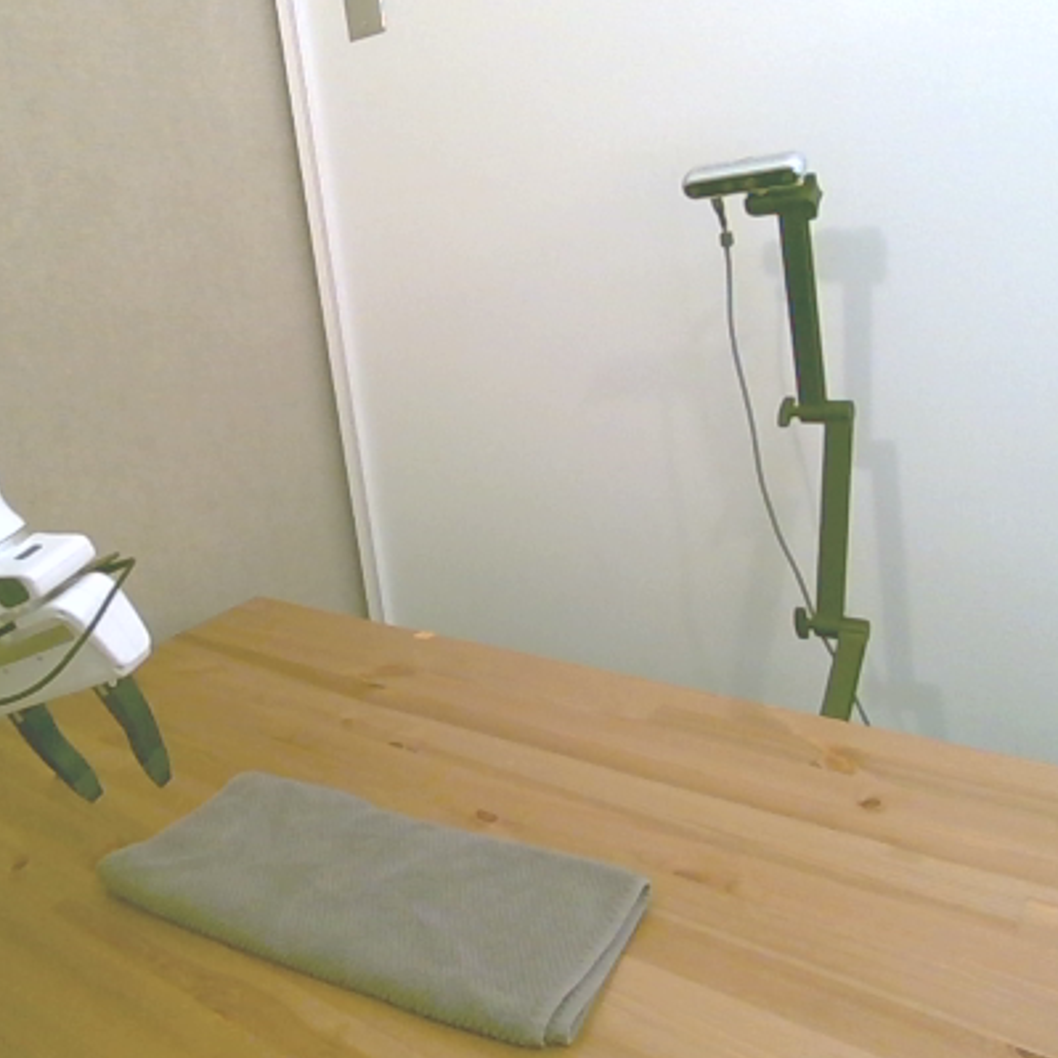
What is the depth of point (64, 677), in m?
0.789
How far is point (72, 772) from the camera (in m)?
0.854
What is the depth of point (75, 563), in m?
0.763
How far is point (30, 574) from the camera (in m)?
0.738
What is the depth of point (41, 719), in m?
0.846
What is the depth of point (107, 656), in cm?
75.5
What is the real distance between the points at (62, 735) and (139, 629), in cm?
15.3
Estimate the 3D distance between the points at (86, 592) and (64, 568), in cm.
2.3
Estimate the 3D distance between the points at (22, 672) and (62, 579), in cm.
10.8
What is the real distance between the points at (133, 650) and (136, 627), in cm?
1.8
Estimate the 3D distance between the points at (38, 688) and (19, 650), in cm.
3.2
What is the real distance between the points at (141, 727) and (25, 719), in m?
0.113
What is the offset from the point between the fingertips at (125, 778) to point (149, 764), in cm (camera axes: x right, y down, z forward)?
2.9, -2.1, -3.7
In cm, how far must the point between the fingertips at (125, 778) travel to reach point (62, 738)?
6.3
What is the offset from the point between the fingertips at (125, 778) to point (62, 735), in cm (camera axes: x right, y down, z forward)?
-5.5, -3.1, 1.2
